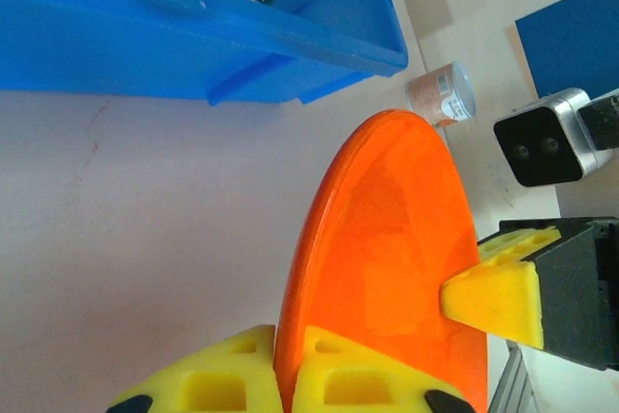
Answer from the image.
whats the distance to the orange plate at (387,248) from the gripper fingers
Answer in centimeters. I'd put it at 7.2cm.
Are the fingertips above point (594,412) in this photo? Yes.
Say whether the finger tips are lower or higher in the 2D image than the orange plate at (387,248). In the 2D image, the finger tips appear lower than the orange plate at (387,248).
